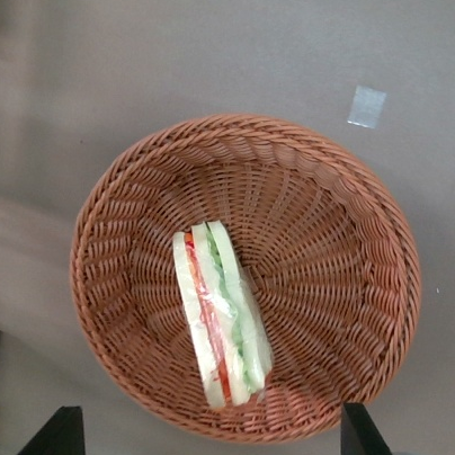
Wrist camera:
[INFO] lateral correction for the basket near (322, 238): right
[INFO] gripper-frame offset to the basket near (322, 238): 8.4 cm to the right / 2.6 cm up / 22.8 cm forward
